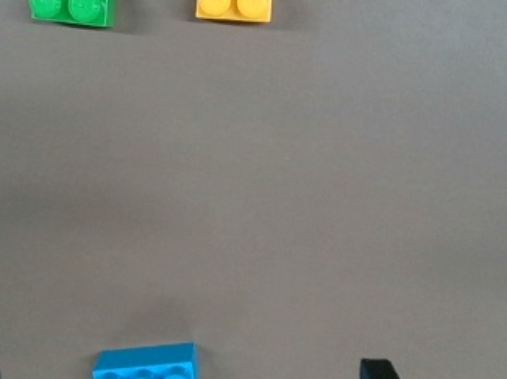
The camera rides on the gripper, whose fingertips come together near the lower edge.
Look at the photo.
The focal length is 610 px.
State the gripper-frame displacement from the fingertips to the yellow block at 222,0. In centimetres, please. Roughly is fine. 1 centimetre to the right, then 15 centimetres up, then 34 centimetres forward
